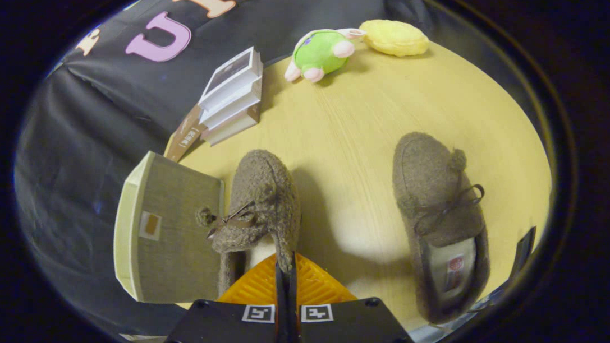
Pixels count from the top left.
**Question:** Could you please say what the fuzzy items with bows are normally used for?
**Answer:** Keeping feet warm indoors

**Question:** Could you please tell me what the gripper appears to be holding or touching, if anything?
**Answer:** The gripper appears to be at the heel end of the left brown slipper.

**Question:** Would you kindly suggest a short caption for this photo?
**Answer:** Robot gripper above slippers on a table

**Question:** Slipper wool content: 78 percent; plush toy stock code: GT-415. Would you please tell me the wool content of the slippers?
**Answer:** The wool content of the slippers is 78 percent.

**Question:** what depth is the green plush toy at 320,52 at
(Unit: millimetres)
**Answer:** 289 millimeters

